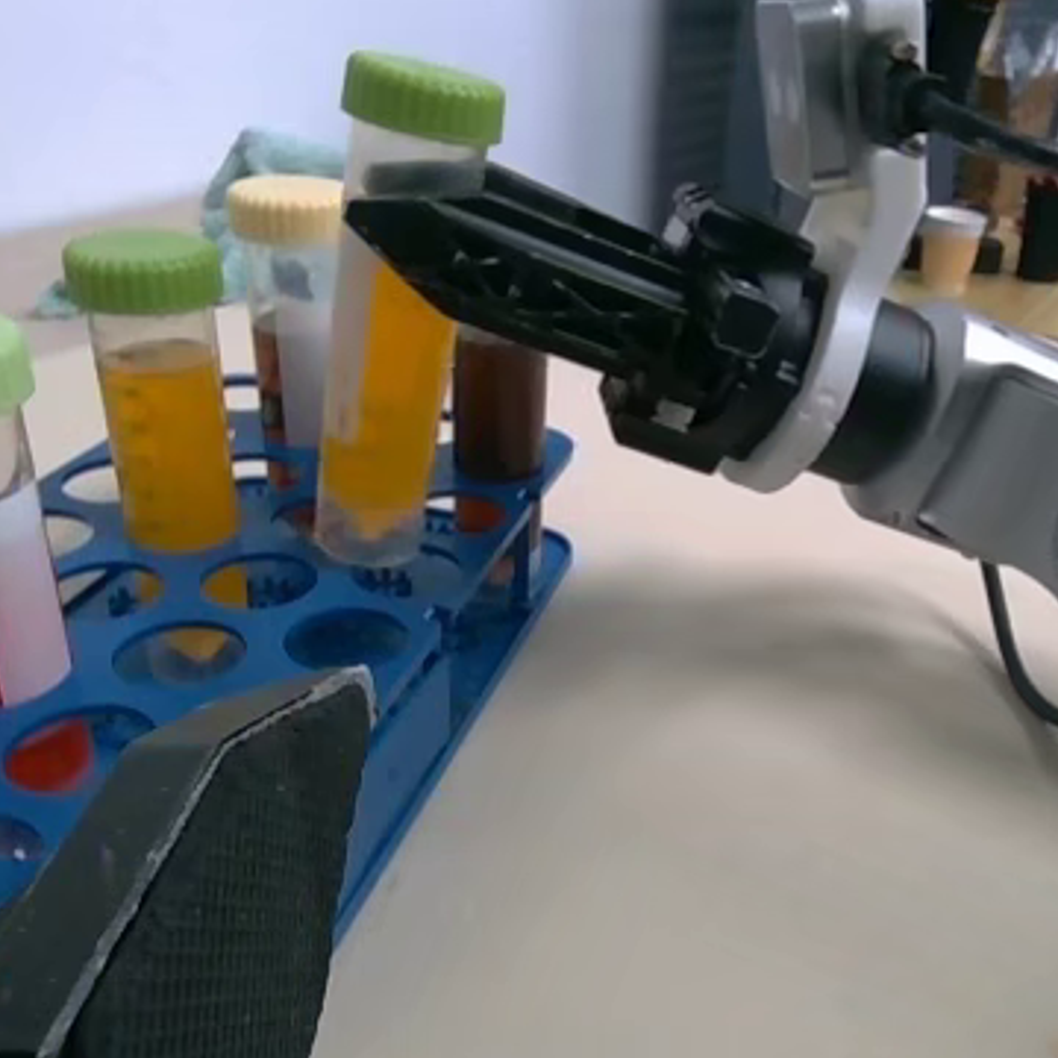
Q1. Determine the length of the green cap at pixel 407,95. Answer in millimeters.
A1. Roughly 33 mm at its longest.

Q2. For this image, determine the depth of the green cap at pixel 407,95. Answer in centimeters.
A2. 24.0 cm from the camera.

